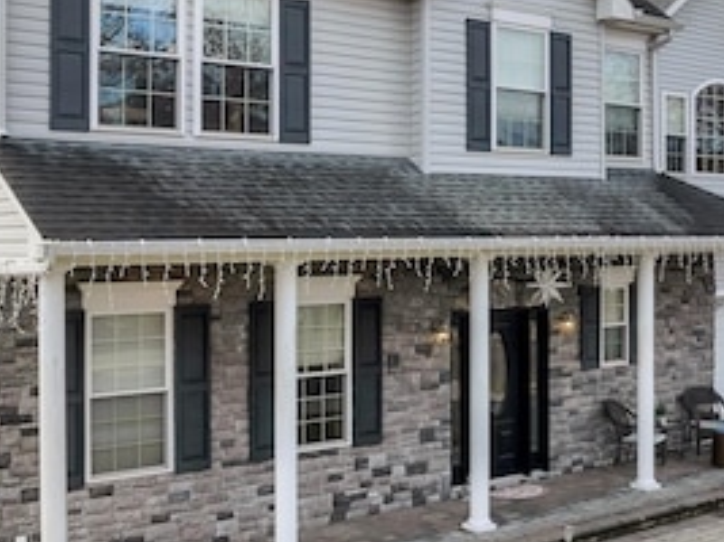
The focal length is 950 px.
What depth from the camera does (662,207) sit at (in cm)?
1257

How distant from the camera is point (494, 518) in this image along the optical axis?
34.4 feet

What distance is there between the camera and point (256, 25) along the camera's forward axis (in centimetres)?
1008

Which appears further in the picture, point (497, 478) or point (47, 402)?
point (497, 478)

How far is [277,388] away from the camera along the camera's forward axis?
29.2 ft

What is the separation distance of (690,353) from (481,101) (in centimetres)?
531

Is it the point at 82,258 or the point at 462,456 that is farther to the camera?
the point at 462,456

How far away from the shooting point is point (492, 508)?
10.9 m

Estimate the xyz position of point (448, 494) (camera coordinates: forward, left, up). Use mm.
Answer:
(11252, -1037, -2594)

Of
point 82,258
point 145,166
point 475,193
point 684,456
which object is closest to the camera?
point 82,258

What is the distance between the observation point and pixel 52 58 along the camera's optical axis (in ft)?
29.5

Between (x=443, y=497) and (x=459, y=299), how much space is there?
2.30 meters

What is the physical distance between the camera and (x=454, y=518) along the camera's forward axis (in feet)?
34.6

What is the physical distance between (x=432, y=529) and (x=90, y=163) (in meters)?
5.08

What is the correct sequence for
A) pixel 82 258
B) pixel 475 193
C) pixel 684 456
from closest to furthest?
pixel 82 258 < pixel 475 193 < pixel 684 456

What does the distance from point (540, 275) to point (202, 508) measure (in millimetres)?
4857

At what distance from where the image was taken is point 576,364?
12469mm

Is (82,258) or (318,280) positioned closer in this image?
(82,258)

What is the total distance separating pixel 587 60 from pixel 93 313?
7.17 metres

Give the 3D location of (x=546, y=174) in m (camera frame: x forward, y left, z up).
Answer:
(12.11, -2.40, 1.25)

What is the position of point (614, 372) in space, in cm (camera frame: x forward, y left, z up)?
(1292, -347, -138)

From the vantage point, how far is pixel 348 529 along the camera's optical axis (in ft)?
33.5

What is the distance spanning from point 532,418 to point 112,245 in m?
6.54
